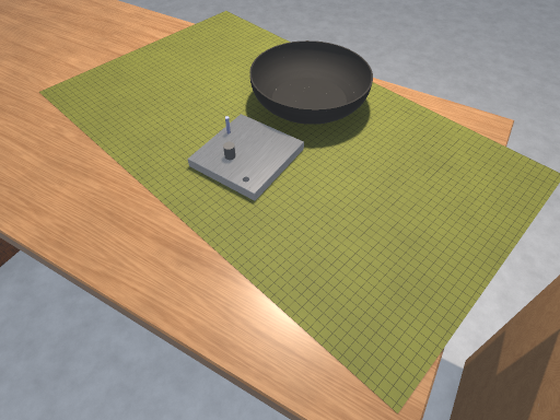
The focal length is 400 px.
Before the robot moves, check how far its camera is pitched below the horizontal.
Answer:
51 degrees
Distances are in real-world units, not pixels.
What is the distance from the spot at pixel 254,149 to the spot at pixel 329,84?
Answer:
0.195 metres
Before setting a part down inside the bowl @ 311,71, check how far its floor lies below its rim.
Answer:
0.045 metres
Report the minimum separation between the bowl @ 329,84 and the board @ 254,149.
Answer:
0.018 metres
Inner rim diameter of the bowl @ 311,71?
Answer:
0.173 metres
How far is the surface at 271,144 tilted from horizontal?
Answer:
0 degrees
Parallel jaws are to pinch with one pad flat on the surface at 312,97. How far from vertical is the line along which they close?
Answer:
0 degrees
